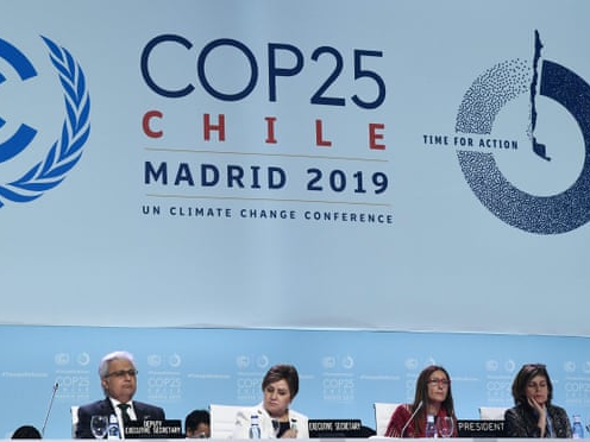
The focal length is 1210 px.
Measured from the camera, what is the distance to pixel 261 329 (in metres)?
7.11

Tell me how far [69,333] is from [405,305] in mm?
1971

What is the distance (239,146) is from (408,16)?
4.53 ft

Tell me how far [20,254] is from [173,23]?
164 cm

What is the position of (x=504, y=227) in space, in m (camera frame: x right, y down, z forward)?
(1.29, 0.04, 7.52)

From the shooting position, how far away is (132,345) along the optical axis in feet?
22.7

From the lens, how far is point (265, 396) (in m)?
6.82

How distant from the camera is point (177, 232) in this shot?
6960 millimetres

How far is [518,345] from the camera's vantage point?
24.7 ft

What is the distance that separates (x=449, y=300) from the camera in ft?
24.0

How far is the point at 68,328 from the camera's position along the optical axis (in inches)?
269

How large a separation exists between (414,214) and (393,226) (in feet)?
0.53

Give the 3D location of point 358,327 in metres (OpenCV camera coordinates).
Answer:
(0.37, 0.63, 7.14)

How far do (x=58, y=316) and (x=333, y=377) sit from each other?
1.64m

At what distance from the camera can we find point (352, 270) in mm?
7173

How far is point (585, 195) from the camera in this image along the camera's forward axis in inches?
305

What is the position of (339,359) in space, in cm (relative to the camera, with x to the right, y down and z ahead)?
(26, 82, 719)

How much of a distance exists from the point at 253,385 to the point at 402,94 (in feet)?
6.54
